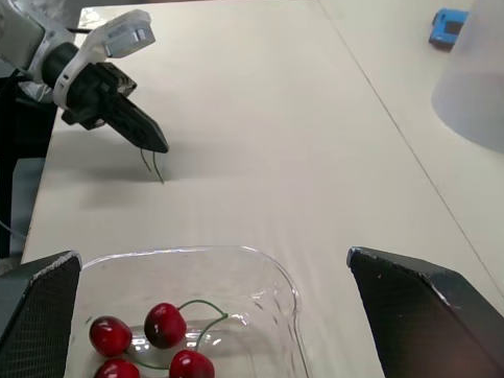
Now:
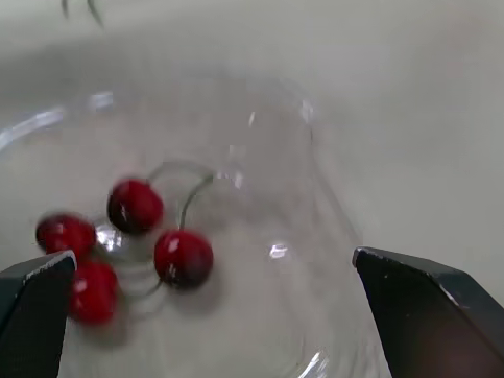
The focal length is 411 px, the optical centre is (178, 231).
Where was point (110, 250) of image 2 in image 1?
[139, 355]
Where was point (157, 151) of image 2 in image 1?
[190, 288]
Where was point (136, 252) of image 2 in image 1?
[158, 360]
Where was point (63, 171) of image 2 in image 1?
[119, 287]
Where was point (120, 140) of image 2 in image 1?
[166, 274]
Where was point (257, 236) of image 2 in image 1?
[251, 369]
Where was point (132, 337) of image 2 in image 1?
out of view
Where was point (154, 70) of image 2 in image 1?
[202, 227]
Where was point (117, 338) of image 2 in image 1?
out of view
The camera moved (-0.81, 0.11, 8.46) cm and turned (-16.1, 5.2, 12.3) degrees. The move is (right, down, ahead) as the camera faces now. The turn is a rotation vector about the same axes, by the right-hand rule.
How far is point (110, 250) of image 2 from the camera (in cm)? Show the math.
Match in image 1: (139, 355)
Lens distortion: small
With the camera's turn undone = (139, 355) rotated by (16.1, -5.2, -12.3) degrees = (118, 246)
Shift in x = 118 - 110 = 8 px, too small to triangulate
Estimated depth ≈ 23.0 cm
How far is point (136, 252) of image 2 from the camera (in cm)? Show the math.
Match in image 1: (158, 360)
Lens distortion: small
With the camera's turn undone = (158, 360) rotated by (16.1, -5.2, -12.3) degrees = (137, 247)
Shift in y = 247 - 252 = -5 px, too small to triangulate
Estimated depth ≈ 22.9 cm
